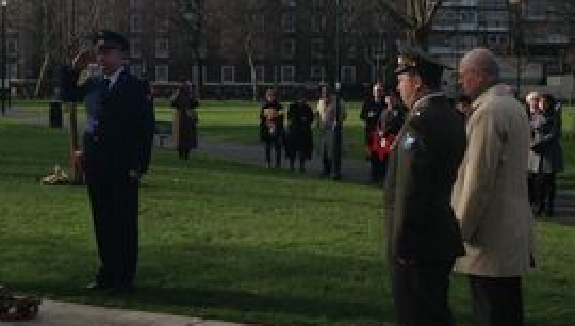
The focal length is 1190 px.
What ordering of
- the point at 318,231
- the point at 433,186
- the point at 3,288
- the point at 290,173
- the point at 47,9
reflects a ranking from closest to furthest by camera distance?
the point at 433,186 < the point at 3,288 < the point at 318,231 < the point at 290,173 < the point at 47,9

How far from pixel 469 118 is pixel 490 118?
5.6 inches

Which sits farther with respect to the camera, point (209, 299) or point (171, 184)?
point (171, 184)

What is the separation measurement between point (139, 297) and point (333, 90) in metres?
15.2

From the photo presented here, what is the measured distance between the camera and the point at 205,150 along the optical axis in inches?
1291

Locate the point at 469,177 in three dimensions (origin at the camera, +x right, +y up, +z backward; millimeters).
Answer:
(1054, -84, -7065)

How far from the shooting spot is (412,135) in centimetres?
640

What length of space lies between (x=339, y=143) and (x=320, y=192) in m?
3.54

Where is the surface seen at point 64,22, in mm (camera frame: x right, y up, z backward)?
(-5042, 3185, -26621)

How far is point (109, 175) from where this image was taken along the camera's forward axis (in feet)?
32.7

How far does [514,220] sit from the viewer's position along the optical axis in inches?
278

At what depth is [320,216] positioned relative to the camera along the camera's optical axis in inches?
653

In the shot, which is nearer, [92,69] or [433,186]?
[433,186]

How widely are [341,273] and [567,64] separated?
236 ft

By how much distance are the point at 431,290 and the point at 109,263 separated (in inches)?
169

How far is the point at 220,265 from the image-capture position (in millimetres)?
11651

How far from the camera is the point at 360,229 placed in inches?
598

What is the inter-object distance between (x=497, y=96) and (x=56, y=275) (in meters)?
5.17

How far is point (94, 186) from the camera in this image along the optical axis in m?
10.0

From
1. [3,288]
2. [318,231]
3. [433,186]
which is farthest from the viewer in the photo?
[318,231]

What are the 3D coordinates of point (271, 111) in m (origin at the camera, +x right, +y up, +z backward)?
(-0.38, 1.20, -27.94)

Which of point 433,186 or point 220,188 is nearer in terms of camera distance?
point 433,186

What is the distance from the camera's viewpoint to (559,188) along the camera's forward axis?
2288 centimetres
